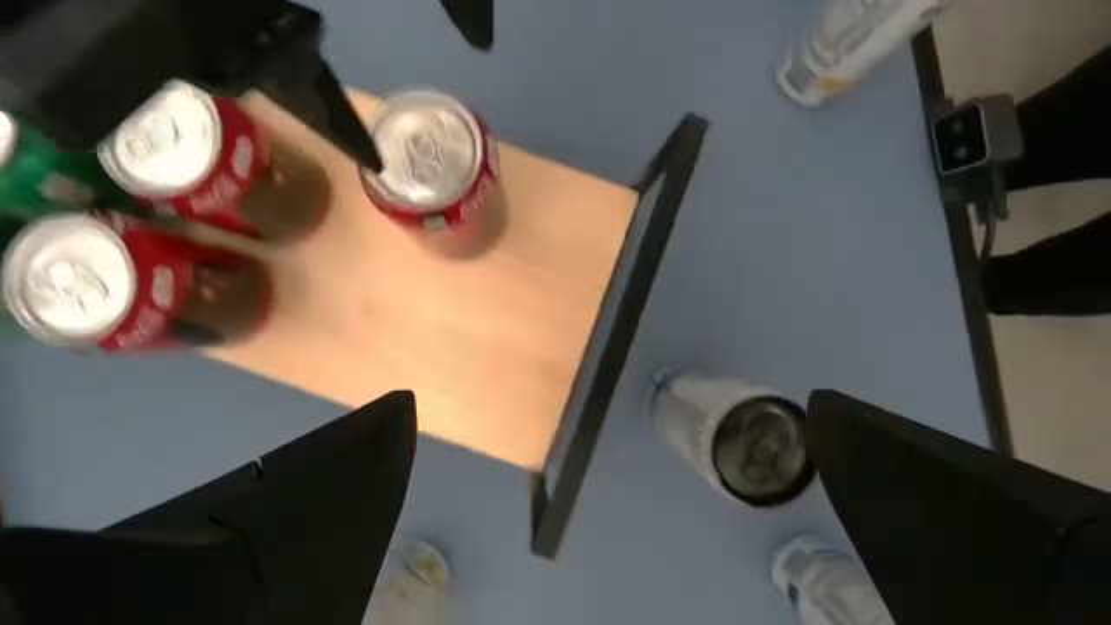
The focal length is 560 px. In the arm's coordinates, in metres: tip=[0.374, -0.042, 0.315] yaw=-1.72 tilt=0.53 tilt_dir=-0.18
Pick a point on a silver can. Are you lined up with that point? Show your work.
Silver can: pixel (747, 441)
Spot straight below the gripper: (581, 419)
Error right in the image ~ 0.081 m
Error up in the image ~ -0.011 m
Image right, in the arm's axes = (cos(yaw), sin(yaw)) = (cos(-1.72), sin(-1.72)) = (-0.149, -0.989)
Image up, in the arm's axes = (-sin(yaw), cos(yaw)) = (0.989, -0.149)
Move = error right * image right + error up * image up = 0.081 * (-0.149, -0.989) + (-0.011) * (0.989, -0.149) = (-0.023, -0.078) m
Goal = tip + move = (0.374, -0.042) + (-0.023, -0.078) = (0.351, -0.120) m
Length of the move = sqrt((-0.023)**2 + (-0.078)**2) = 0.081 m
Lined up (within 0.02 m)? 0.081 >= 0.02, so no
